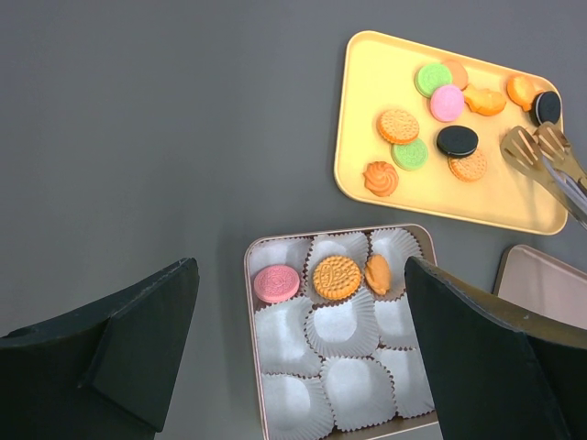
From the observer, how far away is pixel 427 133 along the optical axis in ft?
1.441

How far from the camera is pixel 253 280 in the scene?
35.6cm

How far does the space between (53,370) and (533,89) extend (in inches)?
22.73

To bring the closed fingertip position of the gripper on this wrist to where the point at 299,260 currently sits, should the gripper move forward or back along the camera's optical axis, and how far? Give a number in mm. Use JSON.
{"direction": "forward", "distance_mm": 213}

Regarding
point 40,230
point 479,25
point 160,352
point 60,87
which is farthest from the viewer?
point 479,25

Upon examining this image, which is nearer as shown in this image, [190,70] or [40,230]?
[40,230]

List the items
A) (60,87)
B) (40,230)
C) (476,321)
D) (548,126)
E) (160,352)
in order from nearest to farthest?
(476,321) → (160,352) → (40,230) → (60,87) → (548,126)

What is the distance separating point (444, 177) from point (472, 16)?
0.249 m

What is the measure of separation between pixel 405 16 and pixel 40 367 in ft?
1.761

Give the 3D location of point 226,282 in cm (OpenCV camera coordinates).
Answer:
(-7.2, 6.2, 35.8)

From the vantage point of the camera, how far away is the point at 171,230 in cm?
35.7

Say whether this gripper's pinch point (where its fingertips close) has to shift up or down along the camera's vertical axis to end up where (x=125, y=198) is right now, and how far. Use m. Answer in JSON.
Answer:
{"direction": "up", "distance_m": 0.041}

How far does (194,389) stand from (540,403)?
32.9 centimetres

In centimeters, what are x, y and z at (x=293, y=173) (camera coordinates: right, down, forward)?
(-0.5, -5.2, 39.4)

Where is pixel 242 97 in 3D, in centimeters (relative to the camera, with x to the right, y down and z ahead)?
(-6.2, -13.8, 40.0)

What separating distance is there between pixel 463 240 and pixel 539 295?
4.57 inches

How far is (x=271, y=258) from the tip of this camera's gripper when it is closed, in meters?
0.218

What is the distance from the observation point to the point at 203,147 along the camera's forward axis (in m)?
0.380

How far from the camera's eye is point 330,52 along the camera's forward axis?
1.425ft

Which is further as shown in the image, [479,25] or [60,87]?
[479,25]

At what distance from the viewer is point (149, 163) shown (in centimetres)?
36.5

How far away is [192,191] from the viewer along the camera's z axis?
1.209ft

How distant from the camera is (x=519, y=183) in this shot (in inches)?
17.80

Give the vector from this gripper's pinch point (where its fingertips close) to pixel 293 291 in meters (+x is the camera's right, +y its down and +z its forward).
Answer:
(-0.005, 0.047, 0.188)

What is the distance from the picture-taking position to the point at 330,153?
408mm

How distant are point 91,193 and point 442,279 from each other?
34.5 centimetres
